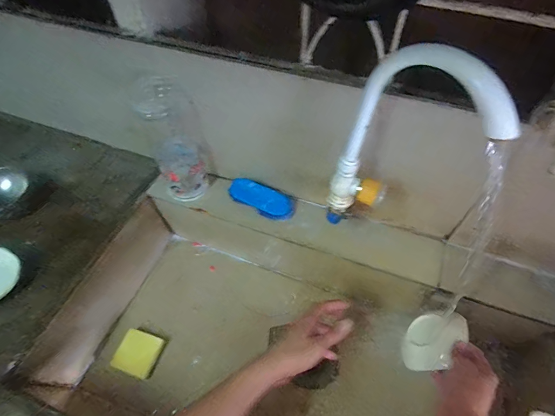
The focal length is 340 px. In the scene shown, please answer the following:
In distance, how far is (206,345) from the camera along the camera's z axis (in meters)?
0.717

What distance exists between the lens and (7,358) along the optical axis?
0.535m

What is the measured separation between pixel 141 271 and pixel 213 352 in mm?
232

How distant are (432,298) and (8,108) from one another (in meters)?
1.147

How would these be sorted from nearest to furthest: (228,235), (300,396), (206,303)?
(300,396) → (206,303) → (228,235)

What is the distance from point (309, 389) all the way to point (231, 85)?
57.9cm

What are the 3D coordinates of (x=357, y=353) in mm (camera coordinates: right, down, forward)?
(158, 286, 669)

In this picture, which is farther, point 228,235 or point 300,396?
point 228,235

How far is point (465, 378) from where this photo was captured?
0.449 m

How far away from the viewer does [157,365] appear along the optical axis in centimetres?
68.2

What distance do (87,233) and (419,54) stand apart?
63.4 centimetres

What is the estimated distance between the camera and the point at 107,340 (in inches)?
28.03

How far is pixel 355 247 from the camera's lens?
0.696m

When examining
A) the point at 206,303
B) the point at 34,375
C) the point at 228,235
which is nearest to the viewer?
the point at 34,375

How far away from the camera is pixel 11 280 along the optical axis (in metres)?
0.586

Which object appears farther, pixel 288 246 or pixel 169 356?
pixel 288 246

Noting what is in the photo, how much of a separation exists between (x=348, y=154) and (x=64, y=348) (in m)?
0.591

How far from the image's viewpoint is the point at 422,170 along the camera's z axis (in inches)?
22.53

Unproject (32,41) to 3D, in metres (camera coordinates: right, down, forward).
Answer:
(-0.420, -0.286, 0.599)

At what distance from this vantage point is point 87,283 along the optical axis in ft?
2.051

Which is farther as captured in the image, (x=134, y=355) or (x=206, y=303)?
(x=206, y=303)

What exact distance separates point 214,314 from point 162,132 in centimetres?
39.7

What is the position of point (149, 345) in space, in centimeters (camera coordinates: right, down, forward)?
(-25.3, 27.3, 68.3)
